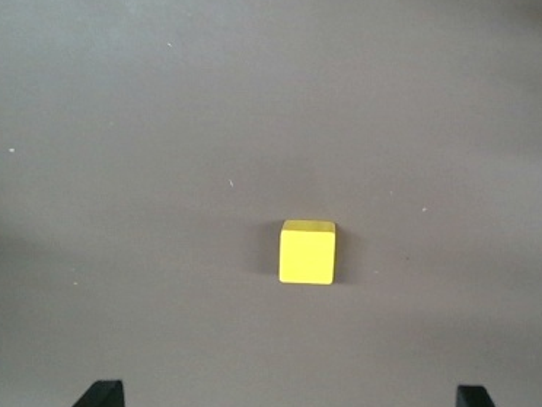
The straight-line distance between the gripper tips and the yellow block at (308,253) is 0.352 metres.
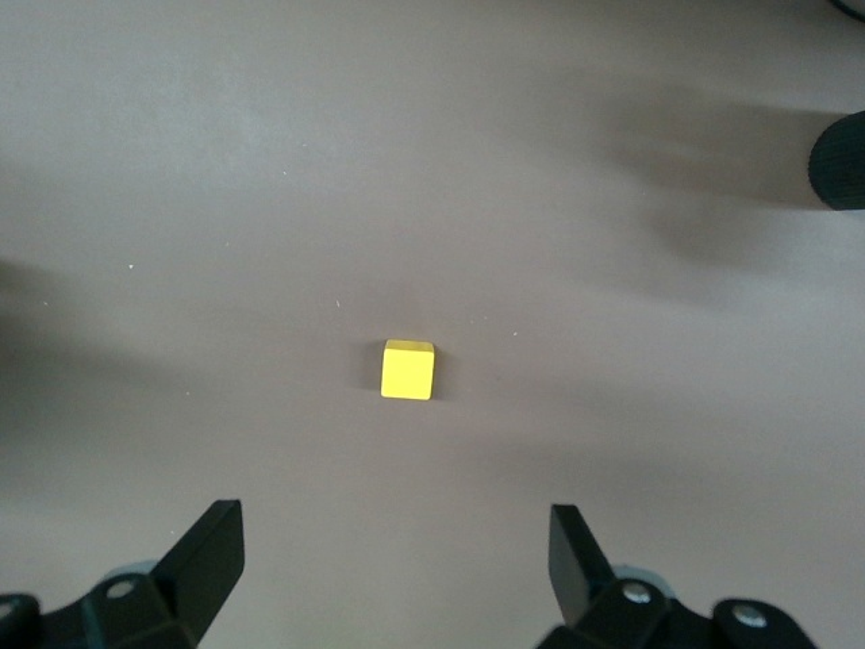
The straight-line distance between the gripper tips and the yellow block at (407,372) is 0.356 metres.
